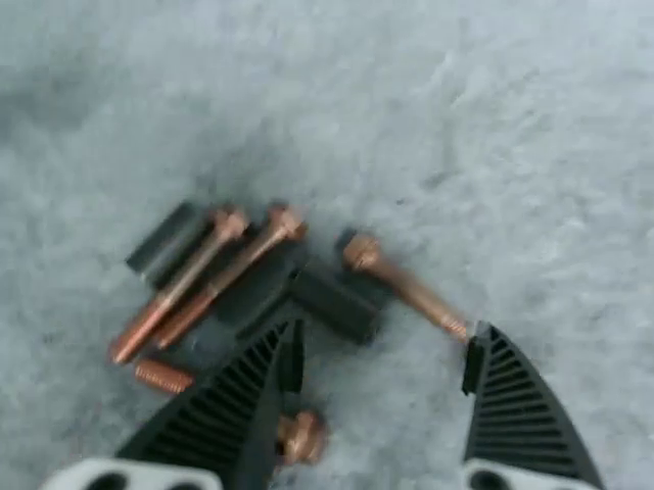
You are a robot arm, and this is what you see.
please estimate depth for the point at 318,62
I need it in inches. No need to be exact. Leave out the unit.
9
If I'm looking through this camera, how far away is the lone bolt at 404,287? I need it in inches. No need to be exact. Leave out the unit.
7
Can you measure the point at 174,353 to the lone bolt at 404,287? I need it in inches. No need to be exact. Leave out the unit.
4
